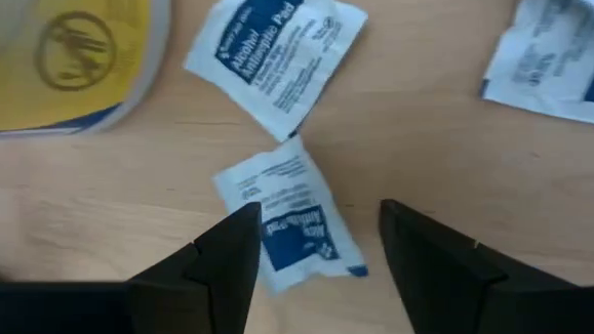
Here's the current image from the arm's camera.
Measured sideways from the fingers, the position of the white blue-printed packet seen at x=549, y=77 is 2.3 inches to the right.
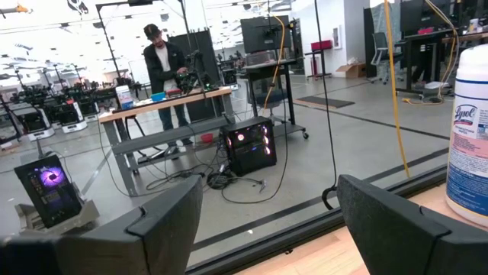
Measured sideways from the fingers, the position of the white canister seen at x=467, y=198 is 9.3 inches to the right.
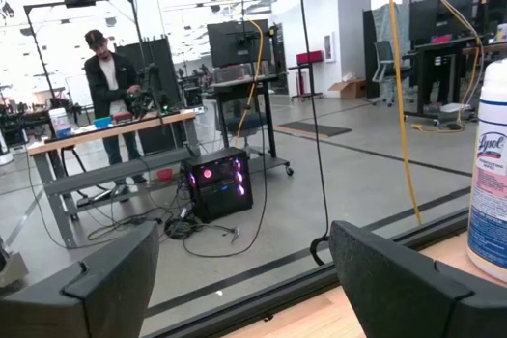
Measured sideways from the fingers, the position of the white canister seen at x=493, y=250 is 9.3 inches to the right.
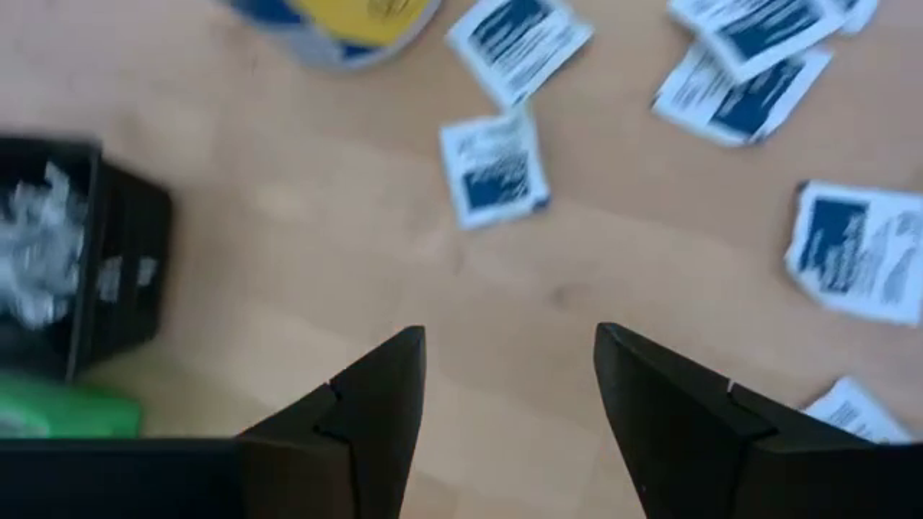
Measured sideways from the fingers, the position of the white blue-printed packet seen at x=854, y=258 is 5.3 inches to the right.
